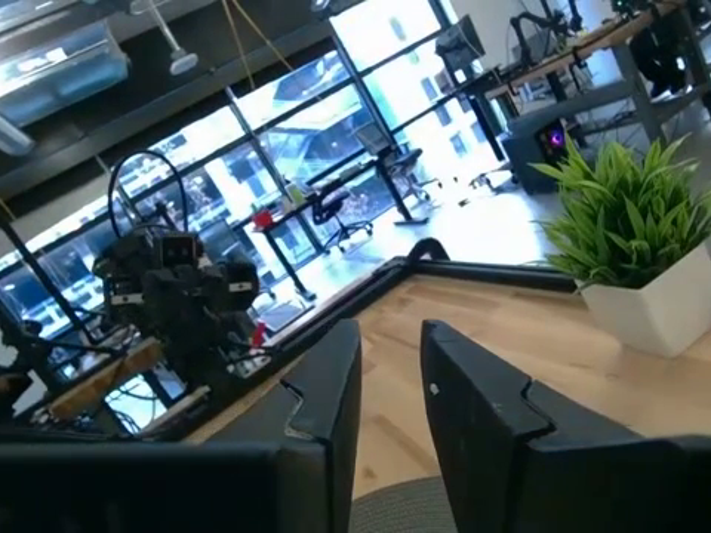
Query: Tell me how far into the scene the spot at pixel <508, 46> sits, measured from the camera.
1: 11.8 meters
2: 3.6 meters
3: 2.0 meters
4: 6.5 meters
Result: 2
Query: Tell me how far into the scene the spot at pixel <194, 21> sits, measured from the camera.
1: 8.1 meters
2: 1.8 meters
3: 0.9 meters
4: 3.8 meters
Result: 4
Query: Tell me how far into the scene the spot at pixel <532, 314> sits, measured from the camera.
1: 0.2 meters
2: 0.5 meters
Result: 2
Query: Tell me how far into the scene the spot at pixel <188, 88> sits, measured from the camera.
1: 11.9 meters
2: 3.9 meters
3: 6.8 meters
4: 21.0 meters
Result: 2
